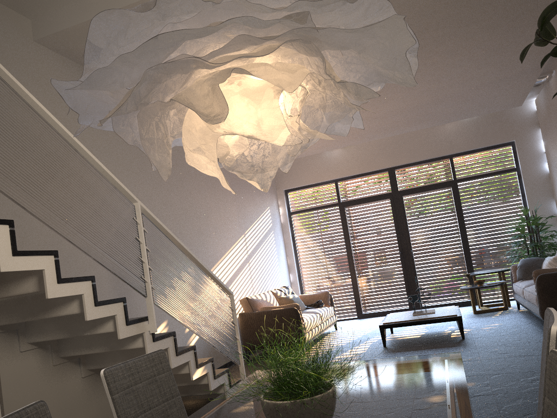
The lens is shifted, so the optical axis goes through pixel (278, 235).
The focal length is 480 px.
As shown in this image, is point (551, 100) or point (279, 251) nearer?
point (551, 100)

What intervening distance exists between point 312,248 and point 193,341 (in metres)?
4.71

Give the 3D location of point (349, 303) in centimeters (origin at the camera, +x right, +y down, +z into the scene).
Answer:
(146, 140, 994)

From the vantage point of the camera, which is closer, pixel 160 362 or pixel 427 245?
pixel 160 362

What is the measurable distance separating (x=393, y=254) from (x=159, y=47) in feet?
29.3

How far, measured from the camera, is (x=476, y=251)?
920cm

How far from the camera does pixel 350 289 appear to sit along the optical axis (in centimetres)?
994

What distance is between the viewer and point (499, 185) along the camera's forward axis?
909 cm

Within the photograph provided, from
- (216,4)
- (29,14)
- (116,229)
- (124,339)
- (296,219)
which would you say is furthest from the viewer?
(296,219)

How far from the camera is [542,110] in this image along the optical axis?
8.41 meters

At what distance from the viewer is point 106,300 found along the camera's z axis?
322 cm

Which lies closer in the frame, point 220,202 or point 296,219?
point 220,202

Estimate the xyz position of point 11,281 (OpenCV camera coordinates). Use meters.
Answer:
(-1.62, 0.28, 2.92)

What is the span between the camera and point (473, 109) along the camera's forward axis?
27.1ft

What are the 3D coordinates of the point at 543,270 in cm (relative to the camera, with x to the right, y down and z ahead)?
(320, 43, 582)

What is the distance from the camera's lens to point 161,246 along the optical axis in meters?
3.90

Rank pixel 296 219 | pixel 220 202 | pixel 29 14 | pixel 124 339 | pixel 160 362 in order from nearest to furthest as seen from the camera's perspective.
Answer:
pixel 160 362 → pixel 124 339 → pixel 29 14 → pixel 220 202 → pixel 296 219

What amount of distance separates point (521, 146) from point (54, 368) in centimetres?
843

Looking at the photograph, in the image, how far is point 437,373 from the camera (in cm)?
185

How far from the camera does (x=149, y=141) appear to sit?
4.86ft

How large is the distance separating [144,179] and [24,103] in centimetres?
277

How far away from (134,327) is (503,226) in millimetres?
7726

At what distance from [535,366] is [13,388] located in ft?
14.2
